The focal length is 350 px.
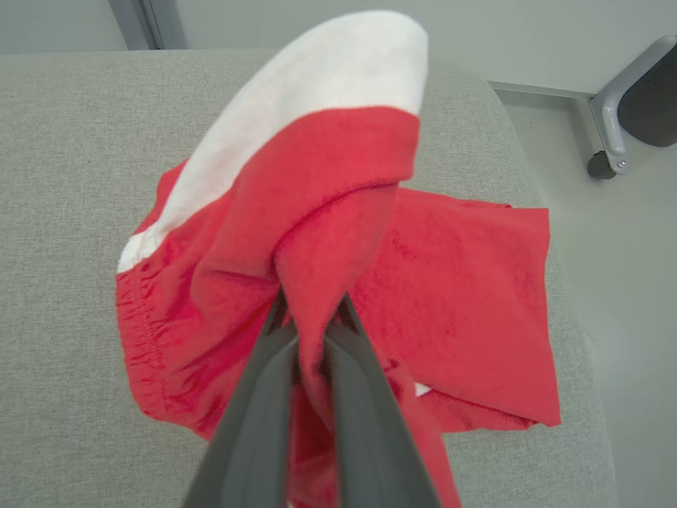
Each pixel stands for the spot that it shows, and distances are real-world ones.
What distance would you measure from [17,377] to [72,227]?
0.108 meters

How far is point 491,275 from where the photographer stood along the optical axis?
0.888 ft

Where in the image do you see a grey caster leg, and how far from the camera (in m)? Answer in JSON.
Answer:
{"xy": [609, 134], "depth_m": 0.825}

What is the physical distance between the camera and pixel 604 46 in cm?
76.5

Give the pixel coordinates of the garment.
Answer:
(340,233)

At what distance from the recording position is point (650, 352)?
2.261 feet

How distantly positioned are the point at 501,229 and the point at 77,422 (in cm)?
32.9

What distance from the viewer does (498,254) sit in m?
0.279

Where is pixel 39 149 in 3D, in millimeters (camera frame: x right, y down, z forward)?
(-242, -85, 251)

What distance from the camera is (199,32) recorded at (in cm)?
62.7

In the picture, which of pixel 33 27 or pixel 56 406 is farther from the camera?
pixel 33 27

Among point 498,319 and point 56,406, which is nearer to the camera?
point 56,406

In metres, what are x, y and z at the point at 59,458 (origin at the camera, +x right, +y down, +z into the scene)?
(-0.175, 0.129, 0.195)

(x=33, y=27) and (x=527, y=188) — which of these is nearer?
(x=527, y=188)

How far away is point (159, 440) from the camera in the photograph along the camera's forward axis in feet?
0.692

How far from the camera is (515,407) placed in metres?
0.252

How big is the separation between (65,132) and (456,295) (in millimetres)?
339

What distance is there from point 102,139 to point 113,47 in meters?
0.525

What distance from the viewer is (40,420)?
0.197m
